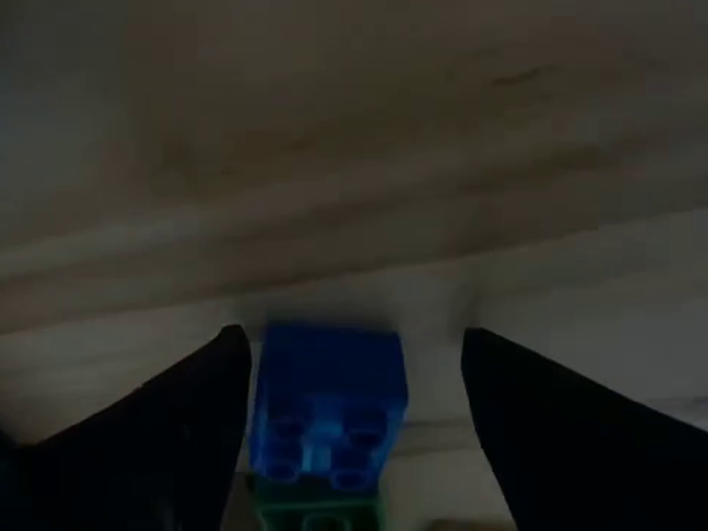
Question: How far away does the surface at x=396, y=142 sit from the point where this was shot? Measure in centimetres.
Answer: approximately 8.4 cm

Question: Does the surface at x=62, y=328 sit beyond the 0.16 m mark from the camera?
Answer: nope

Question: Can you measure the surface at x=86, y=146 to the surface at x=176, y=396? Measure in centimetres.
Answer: approximately 4.9 cm

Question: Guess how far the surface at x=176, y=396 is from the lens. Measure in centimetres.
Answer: approximately 6.9 cm

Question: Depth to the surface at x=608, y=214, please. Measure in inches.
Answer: approximately 3.7 in

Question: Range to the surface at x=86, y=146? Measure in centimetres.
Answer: approximately 8.3 cm

